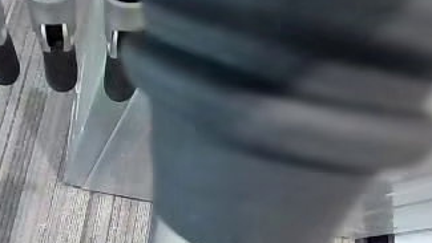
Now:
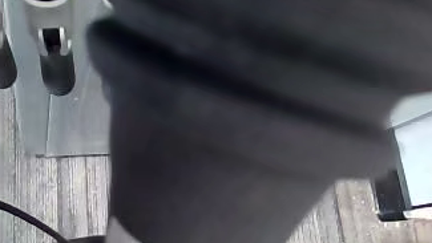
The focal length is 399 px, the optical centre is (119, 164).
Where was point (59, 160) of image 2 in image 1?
[92, 193]
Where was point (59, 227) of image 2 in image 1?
out of view
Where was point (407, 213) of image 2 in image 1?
out of view
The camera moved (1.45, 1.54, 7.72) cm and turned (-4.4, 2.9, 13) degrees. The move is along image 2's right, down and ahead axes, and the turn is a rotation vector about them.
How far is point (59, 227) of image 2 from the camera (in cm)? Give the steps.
In image 1: out of view, so can't triangulate
Estimated depth ≈ 50.2 cm
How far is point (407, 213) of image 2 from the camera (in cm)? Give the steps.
In image 1: out of view, so can't triangulate
Estimated depth ≈ 55.0 cm
